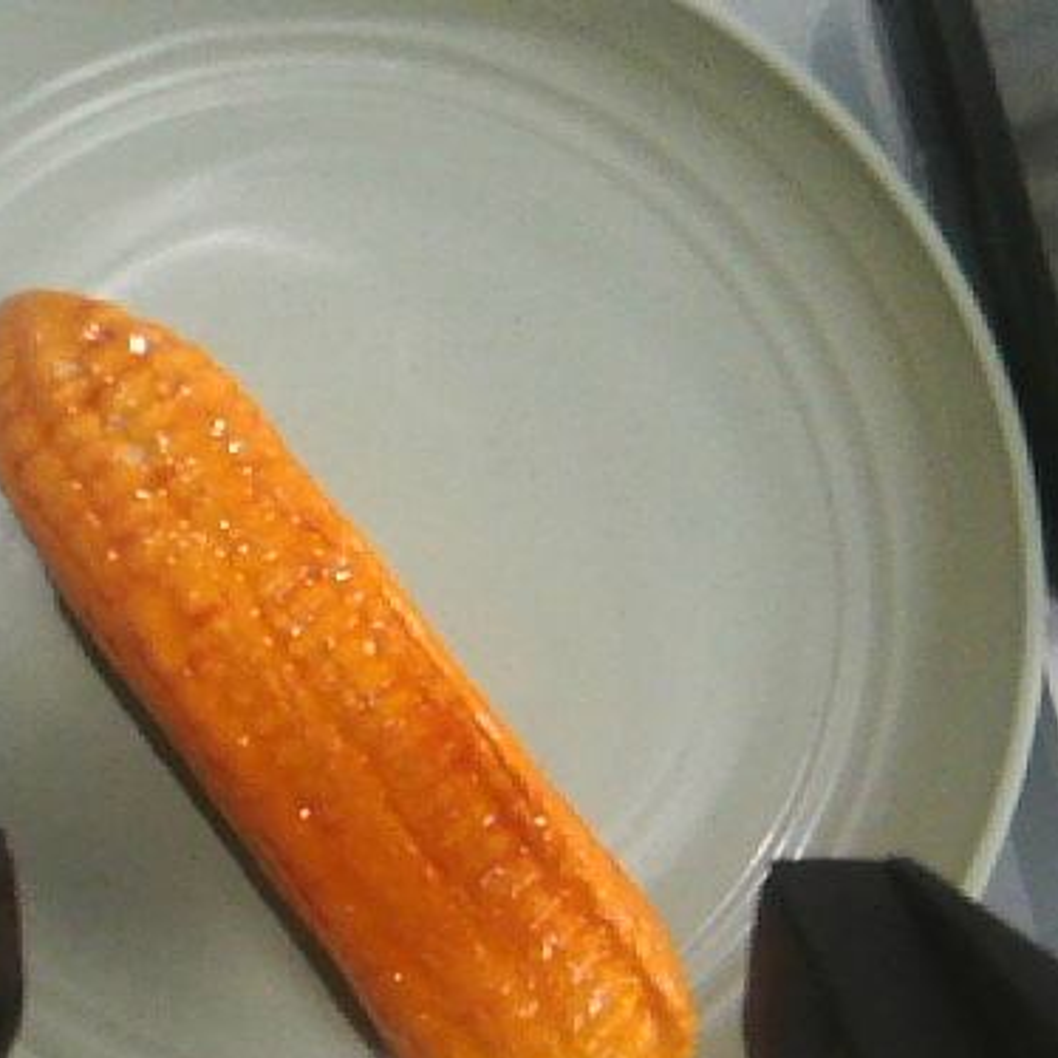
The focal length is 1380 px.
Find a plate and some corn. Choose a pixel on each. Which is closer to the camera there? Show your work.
Plate: at (598, 312), depth ≈ 22.8 cm
Corn: at (502, 949), depth ≈ 17.2 cm
Compare the depths: 17.2 < 22.8
Closer to the camera: corn
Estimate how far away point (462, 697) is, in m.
0.178
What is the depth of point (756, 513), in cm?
22.6
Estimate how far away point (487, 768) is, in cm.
17.5
